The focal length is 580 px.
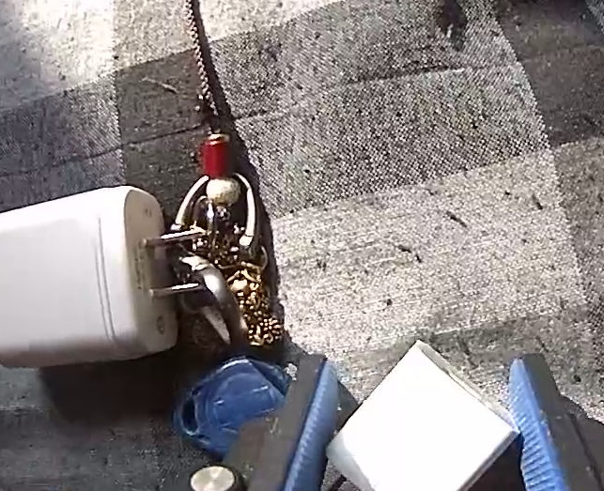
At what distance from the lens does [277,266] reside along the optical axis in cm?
14.8

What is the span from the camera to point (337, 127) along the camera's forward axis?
14.3 cm

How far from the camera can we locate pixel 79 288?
0.134 m

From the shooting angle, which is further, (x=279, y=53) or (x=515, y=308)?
(x=279, y=53)

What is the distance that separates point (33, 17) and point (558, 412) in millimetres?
195

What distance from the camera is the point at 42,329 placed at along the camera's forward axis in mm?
136

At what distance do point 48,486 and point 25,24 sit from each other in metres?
0.147

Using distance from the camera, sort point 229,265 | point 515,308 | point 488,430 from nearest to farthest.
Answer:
point 488,430
point 515,308
point 229,265

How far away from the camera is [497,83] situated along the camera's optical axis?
0.135m

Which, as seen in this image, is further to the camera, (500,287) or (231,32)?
(231,32)

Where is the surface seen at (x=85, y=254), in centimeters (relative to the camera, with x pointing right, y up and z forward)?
(-5.3, -0.3, 13.5)

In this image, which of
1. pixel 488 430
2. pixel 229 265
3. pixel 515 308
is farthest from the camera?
pixel 229 265

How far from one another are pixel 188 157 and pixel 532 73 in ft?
0.307

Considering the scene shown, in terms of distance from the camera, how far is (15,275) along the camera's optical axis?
5.48 inches

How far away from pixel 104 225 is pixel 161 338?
31 mm

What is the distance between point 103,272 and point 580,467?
10.9 centimetres

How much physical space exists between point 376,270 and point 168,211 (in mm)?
59

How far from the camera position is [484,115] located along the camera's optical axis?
135mm

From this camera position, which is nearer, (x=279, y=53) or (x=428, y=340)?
(x=428, y=340)

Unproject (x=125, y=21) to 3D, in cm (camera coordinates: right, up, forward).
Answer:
(-5.7, 6.7, 16.5)

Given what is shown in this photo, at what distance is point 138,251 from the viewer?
0.138m

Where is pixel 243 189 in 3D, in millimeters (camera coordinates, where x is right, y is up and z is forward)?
(-15, 14, 151)

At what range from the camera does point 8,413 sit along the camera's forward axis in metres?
0.157
